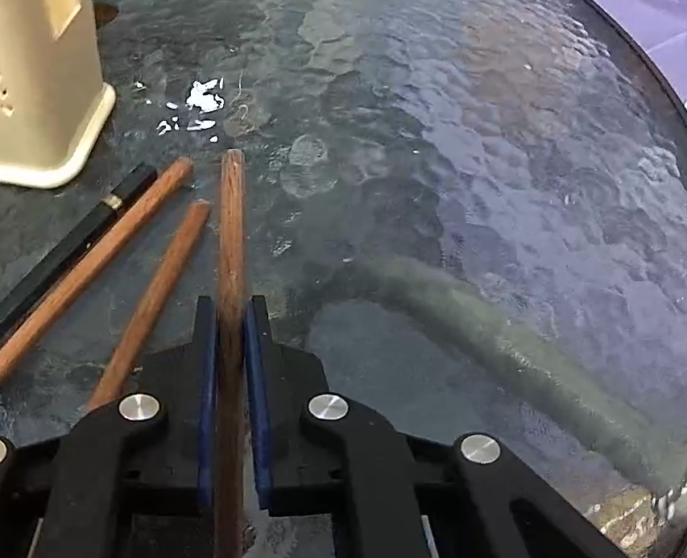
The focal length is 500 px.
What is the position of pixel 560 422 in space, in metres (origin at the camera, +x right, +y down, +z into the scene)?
(0.074, 0.050, 0.150)

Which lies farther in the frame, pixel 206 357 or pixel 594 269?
pixel 594 269

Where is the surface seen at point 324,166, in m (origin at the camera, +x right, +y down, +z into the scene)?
(-0.007, -0.044, 0.189)

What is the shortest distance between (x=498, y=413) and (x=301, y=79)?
0.545 feet

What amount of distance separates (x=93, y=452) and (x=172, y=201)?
12.1 centimetres

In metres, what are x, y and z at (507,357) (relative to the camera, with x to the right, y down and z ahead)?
(0.056, 0.027, 0.160)

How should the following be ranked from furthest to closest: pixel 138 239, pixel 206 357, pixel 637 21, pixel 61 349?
pixel 637 21 > pixel 138 239 > pixel 61 349 > pixel 206 357

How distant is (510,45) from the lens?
267 millimetres

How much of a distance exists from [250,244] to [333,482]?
0.108 meters

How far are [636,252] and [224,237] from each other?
17.6 centimetres

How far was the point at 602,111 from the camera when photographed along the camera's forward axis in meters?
0.247

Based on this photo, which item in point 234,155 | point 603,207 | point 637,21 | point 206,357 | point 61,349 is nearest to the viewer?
point 206,357

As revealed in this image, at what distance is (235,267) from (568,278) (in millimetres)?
127

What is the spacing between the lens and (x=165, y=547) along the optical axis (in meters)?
0.111

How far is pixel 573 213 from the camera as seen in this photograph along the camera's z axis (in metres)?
0.199

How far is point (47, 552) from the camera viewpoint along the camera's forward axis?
0.147ft

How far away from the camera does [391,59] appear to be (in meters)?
0.237

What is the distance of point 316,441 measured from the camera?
0.078 meters

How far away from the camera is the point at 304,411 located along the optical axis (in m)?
0.081

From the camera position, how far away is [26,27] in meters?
0.109

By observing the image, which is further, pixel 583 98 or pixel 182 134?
pixel 583 98

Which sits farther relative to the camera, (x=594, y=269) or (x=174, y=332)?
(x=594, y=269)

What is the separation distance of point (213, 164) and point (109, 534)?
0.153 meters
